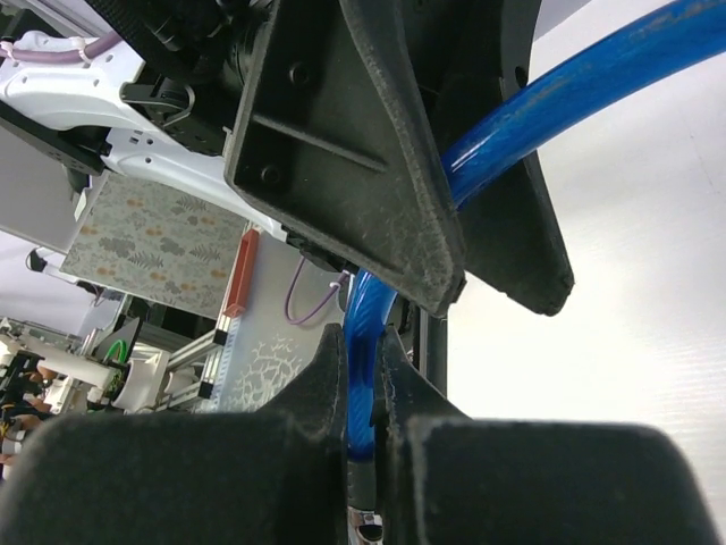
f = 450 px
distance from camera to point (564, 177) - 0.41 m
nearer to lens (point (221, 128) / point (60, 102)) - point (221, 128)
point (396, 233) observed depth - 0.10 m
